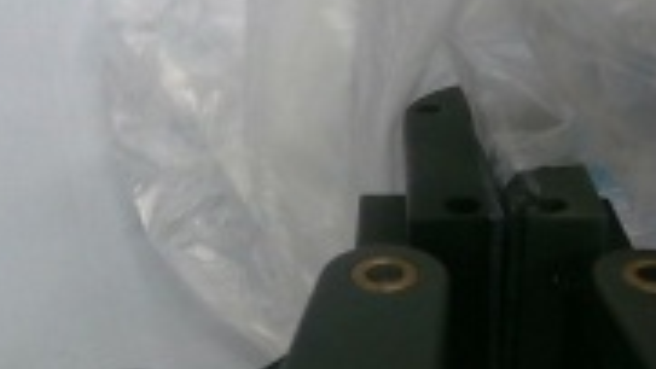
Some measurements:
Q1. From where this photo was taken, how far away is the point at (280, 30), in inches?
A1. 5.6 in.

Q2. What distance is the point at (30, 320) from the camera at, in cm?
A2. 15.4 cm.

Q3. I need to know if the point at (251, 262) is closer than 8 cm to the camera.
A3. Nope.

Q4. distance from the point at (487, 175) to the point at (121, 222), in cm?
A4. 9.7 cm.

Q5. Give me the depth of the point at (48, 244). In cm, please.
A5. 16.2 cm.

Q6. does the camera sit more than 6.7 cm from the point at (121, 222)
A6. Yep.

